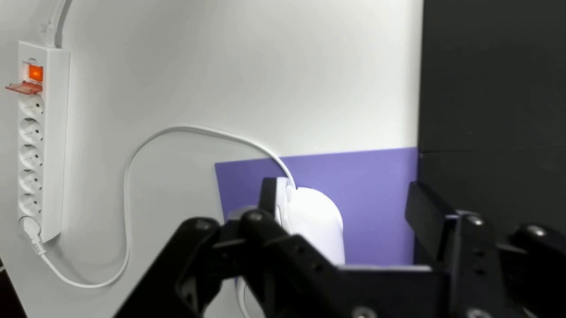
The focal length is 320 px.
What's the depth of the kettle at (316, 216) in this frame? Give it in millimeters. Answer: 403 mm.
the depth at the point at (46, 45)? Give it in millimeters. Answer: 470 mm.
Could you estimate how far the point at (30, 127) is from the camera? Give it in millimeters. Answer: 491 mm.
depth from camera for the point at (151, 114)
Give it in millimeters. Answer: 498 mm.
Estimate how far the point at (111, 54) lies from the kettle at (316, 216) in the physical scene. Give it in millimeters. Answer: 379 mm.
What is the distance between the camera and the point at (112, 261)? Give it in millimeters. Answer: 585 mm.
